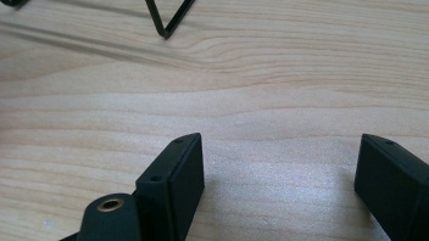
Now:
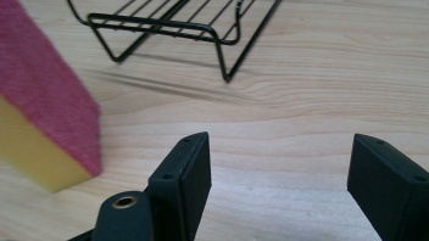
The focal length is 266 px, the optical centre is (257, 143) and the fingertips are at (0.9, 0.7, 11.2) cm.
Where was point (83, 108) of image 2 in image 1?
out of view
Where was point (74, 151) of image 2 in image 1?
out of view
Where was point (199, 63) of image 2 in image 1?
[129, 12]
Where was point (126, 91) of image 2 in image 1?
[24, 49]
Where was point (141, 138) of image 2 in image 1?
[42, 115]
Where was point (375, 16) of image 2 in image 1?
out of view
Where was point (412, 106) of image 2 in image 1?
[398, 73]
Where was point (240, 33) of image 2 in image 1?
out of view
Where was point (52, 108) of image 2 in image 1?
out of view
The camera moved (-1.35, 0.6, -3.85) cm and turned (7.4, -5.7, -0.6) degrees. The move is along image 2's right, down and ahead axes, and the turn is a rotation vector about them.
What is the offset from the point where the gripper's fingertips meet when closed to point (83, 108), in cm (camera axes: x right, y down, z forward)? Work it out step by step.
Same point in image 1: out of view, so can't triangulate
Depth by eye ≈ 16.9 cm
Right of the camera = (x − centre x) × depth ÷ focal length = (83 − 257) × 16.9 ÷ 266 = -11.1 cm
Down from the camera = (y − centre y) × depth ÷ focal length = (108 − 143) × 16.9 ÷ 266 = -2.2 cm
From the fingertips = (right, down, depth) − fingertips = (-11.1, -2.2, 16.9) − (0.9, 0.7, 11.2) = (-12.0, -2.9, 5.7) cm
Is that point where the fingertips would close? no
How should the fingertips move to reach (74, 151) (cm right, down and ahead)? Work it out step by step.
Same point in image 1: out of view, so can't triangulate
Depth by eye ≈ 14.1 cm
Right of the camera = (x − centre x) × depth ÷ focal length = (74 − 257) × 14.1 ÷ 266 = -9.7 cm
Down from the camera = (y − centre y) × depth ÷ focal length = (151 − 143) × 14.1 ÷ 266 = 0.4 cm
From the fingertips = (right, down, depth) − fingertips = (-9.7, 0.4, 14.1) − (0.9, 0.7, 11.2) = (-10.6, -0.3, 2.9) cm
Is that point where the fingertips would close? no
